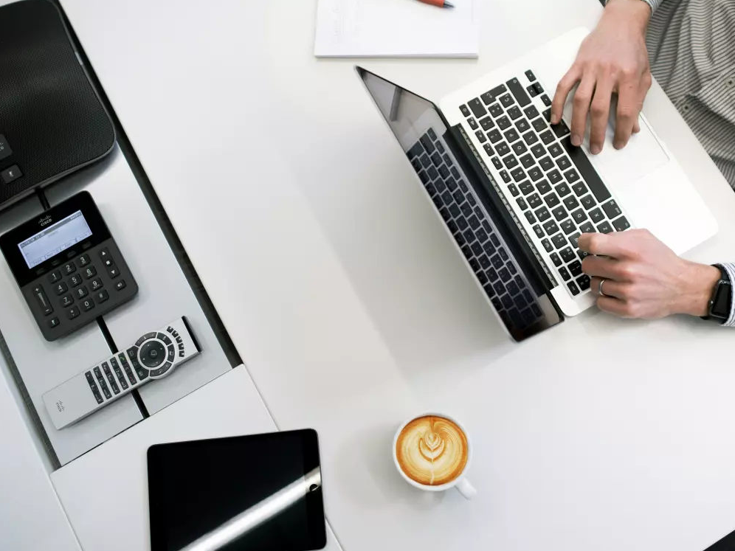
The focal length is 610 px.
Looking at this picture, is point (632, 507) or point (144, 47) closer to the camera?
point (632, 507)

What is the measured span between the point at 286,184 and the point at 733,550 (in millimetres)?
1298

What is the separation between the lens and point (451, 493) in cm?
76

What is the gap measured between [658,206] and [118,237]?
727 mm

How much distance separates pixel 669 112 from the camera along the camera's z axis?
2.69 ft

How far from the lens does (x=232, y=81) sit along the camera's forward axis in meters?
0.88

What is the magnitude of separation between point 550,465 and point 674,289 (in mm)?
263

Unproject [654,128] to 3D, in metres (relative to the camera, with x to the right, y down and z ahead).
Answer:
(0.39, -0.20, 0.82)

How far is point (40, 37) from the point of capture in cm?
89

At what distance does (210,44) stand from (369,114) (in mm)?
261

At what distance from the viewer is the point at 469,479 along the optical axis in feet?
2.51

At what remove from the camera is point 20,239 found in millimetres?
853

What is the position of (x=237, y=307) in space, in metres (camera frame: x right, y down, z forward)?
(-0.17, 0.04, 0.82)

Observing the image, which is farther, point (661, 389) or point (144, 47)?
point (144, 47)

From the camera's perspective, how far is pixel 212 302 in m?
0.83

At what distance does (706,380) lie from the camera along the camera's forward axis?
0.76m

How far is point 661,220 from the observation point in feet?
2.50

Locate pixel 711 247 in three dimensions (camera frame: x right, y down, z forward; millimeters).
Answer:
(452, -37, 788)

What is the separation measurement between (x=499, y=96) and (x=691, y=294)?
0.34 meters

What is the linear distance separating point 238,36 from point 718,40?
2.31 feet
